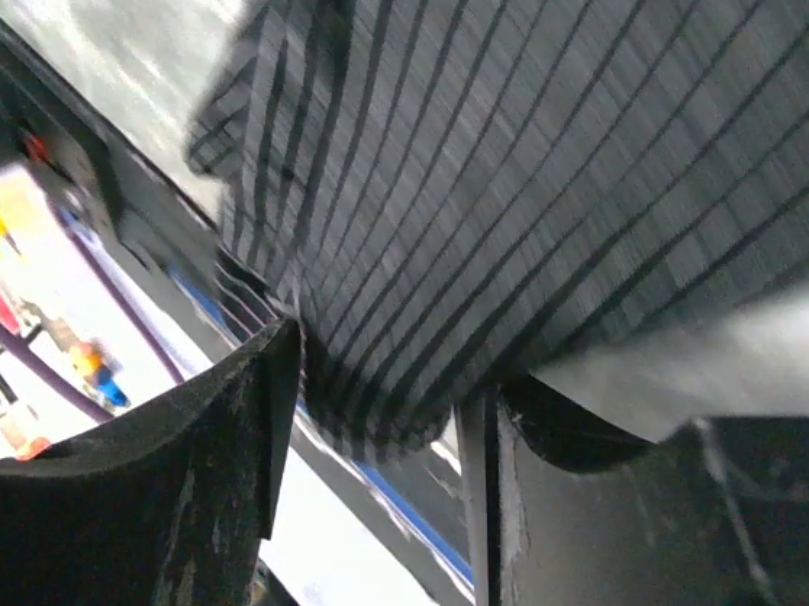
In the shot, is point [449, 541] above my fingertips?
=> No.
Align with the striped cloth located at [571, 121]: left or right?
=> Right, judging by the image.
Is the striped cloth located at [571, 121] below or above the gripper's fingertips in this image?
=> In the image, the striped cloth located at [571, 121] is above the gripper's fingertips.
